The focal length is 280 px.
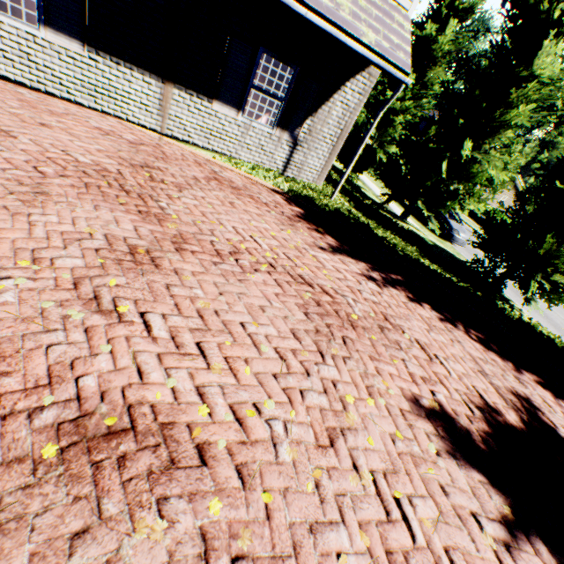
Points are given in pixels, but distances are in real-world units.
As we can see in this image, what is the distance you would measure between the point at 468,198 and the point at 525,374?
29.8 ft

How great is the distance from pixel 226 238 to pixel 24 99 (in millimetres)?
5255

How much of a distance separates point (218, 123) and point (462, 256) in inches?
591

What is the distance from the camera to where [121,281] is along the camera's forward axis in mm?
3068

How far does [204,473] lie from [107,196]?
158 inches

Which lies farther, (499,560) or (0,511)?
(499,560)

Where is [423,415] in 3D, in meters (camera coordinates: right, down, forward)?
(1.66, 1.57, 3.32)

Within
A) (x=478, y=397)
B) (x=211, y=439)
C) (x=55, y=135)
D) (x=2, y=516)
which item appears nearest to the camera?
(x=2, y=516)

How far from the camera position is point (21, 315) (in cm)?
240

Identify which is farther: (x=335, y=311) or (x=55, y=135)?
(x=55, y=135)

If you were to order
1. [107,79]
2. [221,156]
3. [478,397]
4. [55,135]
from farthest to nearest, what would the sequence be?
[221,156], [107,79], [55,135], [478,397]

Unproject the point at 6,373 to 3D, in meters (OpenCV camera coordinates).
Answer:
(-2.00, 0.66, 2.05)

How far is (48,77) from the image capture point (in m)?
5.92

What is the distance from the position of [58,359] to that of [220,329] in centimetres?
139

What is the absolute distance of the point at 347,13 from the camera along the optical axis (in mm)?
5637

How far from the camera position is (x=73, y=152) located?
4.81 metres

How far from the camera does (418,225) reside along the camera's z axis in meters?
17.1

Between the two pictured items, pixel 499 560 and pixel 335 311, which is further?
pixel 335 311

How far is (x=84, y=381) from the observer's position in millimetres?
2184

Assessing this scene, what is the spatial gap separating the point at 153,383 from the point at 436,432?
3.08m

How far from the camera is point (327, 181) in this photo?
9891mm

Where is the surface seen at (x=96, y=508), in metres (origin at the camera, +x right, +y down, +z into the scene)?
(-1.10, 1.35, 1.68)

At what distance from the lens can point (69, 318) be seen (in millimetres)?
2533
